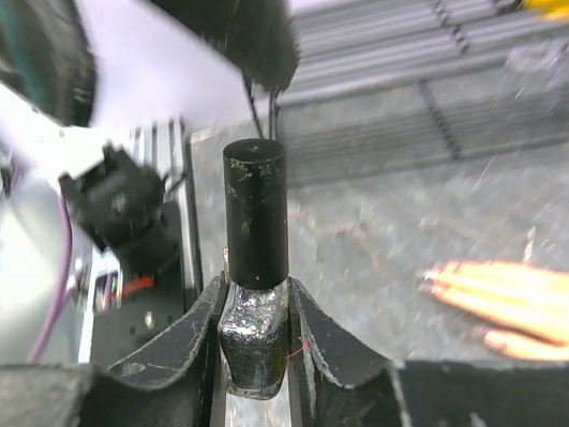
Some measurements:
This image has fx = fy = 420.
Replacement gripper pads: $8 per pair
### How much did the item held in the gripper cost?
Can't tell from the photo.

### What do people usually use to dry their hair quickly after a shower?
A hair dryer.

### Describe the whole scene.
A gripper holds up a dark, cylinder-topped object with a shiny lower part, seen close to the camera. Behind it is a grey surface with a few long orange items on the right and a rack of bars near the top. Black machinery stands at the left, and something dark green hangs blurred in the upper left.

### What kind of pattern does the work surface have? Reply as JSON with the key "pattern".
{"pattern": "marbled"}

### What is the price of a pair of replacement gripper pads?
A pair of replacement gripper pads costs $8.

### Say the depth of the spot at pixel [521, 189]. [centimetres]
45.2 centimetres.

### distance from camera to the point @ [251, 337]? [centimetres]
10.0 centimetres.

